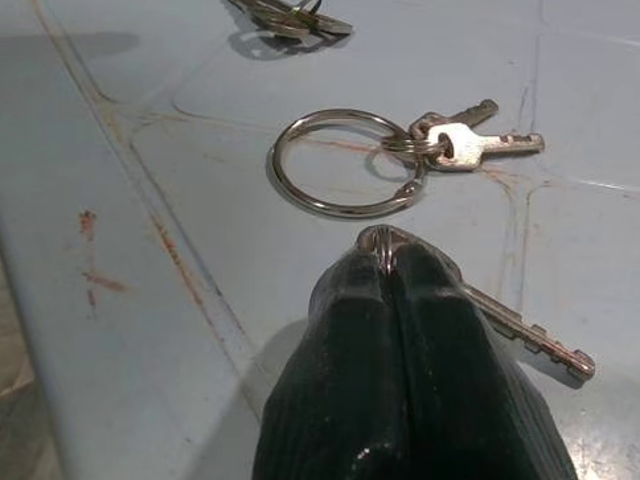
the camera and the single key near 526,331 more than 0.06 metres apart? yes
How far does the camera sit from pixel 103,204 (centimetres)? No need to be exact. ~13 centimetres
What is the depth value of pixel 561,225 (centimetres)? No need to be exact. ~14 centimetres
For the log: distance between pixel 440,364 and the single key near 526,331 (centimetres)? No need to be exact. ~5 centimetres
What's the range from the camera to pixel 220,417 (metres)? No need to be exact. ~0.10 metres
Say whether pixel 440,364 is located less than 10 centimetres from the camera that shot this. yes
